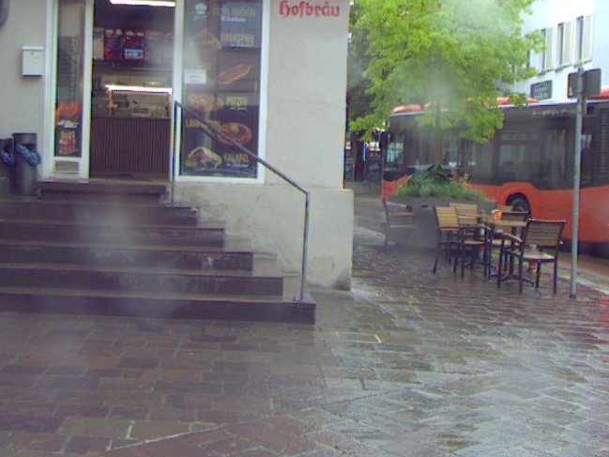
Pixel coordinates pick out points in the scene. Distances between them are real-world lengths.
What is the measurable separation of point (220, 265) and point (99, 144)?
5847 mm

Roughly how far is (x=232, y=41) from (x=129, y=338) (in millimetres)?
3707

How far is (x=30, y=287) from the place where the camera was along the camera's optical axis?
824cm

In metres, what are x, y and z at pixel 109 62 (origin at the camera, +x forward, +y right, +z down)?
(16.35, -3.56, -2.89)

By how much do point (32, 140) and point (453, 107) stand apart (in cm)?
791

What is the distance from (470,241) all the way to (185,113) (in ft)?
18.9

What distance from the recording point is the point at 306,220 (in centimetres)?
1045

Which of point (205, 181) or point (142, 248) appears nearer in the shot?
point (142, 248)

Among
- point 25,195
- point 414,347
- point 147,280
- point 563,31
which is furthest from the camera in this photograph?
point 563,31

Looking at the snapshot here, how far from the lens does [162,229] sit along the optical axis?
8.88 m

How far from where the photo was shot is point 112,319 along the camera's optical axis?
8.12 metres

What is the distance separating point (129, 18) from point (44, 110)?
3024 millimetres

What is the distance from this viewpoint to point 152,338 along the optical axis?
27.3 ft

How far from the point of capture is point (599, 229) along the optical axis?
17.0 metres

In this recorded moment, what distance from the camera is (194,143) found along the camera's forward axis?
10365mm

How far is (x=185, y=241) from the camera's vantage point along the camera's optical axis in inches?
352

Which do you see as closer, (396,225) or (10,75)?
(10,75)

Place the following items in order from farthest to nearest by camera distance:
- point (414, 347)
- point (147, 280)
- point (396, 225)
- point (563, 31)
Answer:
point (563, 31)
point (396, 225)
point (147, 280)
point (414, 347)

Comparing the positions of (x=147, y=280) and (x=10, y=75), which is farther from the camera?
(x=10, y=75)

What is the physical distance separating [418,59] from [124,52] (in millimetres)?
5374

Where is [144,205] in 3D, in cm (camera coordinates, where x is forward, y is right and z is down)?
(914, -161, -22)

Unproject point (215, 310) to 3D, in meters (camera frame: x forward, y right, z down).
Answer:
(8.17, -0.80, 0.69)

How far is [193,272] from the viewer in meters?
8.43
